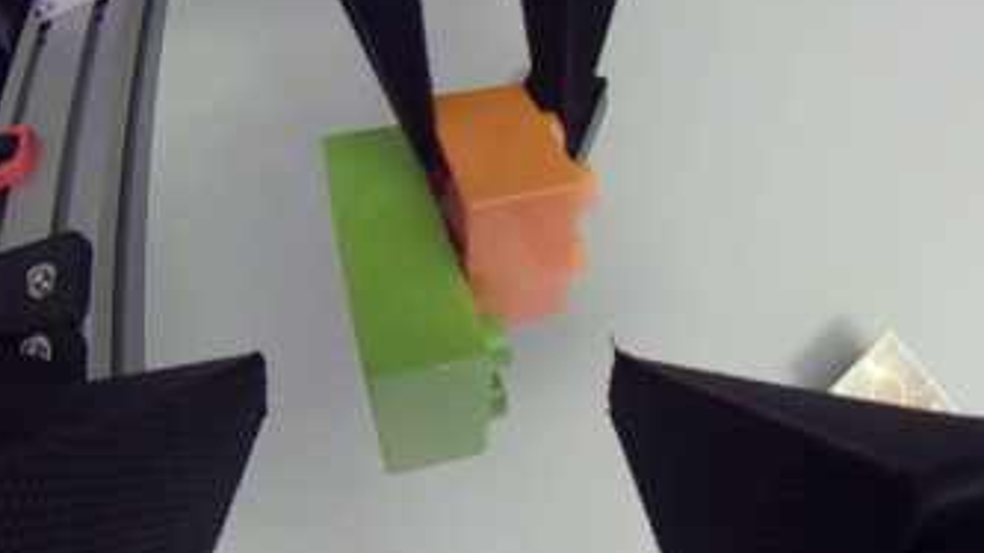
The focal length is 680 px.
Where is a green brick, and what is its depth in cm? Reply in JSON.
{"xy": [435, 350], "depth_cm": 9.8}
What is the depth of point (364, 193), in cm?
12.0
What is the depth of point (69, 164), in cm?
26.4
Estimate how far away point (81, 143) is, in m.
0.262
